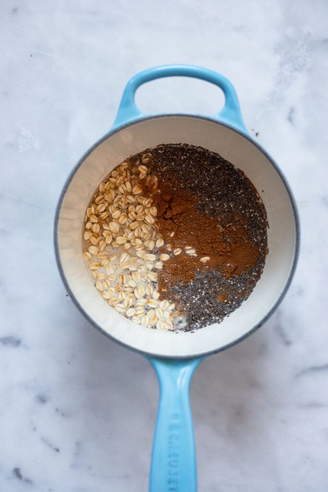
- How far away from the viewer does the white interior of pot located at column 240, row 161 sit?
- 49.4 cm
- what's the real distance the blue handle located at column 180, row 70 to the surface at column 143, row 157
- 8.3 cm
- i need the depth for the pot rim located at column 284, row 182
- 44.8 cm
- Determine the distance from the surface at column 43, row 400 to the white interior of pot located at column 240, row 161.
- 24.9 cm
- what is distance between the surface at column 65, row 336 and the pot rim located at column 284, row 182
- 21.4 cm
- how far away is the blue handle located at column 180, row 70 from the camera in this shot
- 45.4 cm
